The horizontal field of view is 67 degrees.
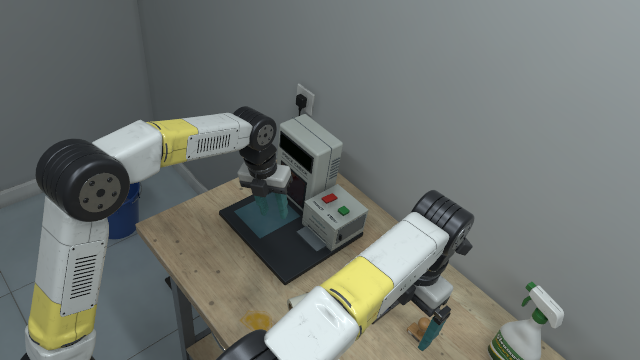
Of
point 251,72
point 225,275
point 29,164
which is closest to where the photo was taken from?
point 225,275

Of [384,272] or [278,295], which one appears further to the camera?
[278,295]

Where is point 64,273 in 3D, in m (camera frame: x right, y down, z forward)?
(-0.388, 0.142, 0.739)

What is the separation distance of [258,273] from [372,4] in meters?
0.776

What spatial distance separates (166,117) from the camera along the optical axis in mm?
2699

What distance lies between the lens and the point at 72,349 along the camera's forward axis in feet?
2.618

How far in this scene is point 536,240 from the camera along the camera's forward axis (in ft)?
3.840

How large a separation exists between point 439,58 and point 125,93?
1.996 m

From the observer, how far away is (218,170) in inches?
96.16

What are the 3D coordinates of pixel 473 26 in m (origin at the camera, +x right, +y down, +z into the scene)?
(0.339, -0.339, 1.077)

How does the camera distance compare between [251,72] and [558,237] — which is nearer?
[558,237]

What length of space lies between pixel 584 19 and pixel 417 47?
0.400 meters

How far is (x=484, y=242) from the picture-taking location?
1.298 m

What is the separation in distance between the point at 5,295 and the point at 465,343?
78.86 inches

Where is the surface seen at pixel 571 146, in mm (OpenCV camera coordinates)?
(524, -70, 1014)

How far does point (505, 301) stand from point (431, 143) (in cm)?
47.5

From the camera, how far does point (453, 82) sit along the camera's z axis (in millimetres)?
1174

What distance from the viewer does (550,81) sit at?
99.4cm

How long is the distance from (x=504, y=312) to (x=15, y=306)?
6.622ft

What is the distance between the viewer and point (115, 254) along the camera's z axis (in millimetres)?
2397

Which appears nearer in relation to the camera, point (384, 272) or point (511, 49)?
point (384, 272)

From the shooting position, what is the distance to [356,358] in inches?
46.25

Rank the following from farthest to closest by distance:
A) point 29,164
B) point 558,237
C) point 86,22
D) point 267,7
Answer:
point 29,164 → point 86,22 → point 267,7 → point 558,237
